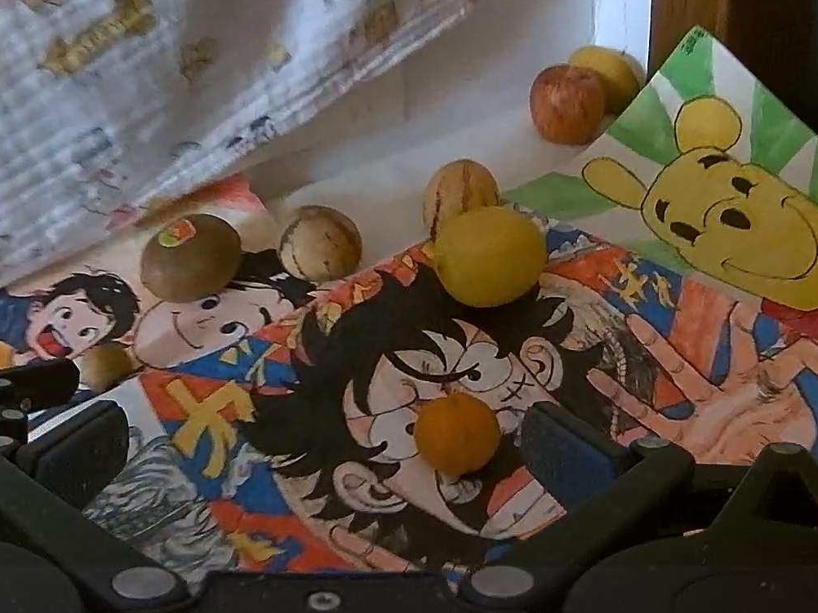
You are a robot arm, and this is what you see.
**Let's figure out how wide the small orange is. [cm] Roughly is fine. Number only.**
4

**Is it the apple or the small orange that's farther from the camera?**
apple

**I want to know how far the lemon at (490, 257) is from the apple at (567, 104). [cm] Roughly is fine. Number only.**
20

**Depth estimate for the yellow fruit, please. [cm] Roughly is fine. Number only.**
47

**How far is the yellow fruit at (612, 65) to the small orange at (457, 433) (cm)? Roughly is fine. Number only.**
38

